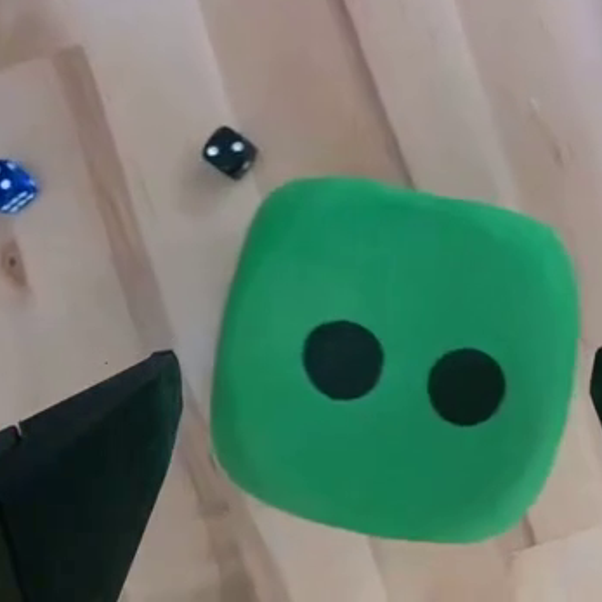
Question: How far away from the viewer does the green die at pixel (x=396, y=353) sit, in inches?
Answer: 4.8 inches.

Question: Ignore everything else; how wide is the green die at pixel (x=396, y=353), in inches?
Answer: 3.0 inches.

